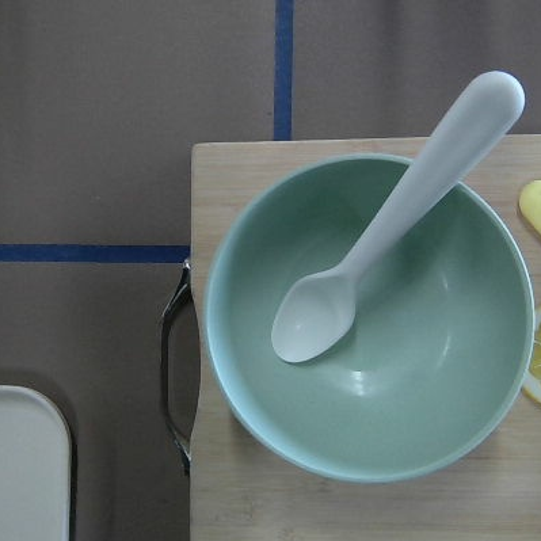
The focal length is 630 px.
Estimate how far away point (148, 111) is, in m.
0.360
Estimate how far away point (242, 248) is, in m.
0.279
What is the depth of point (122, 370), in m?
0.357
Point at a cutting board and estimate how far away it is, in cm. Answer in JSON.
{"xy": [492, 525], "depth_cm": 32.1}
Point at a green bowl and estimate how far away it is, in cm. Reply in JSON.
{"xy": [426, 372], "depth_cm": 29.3}
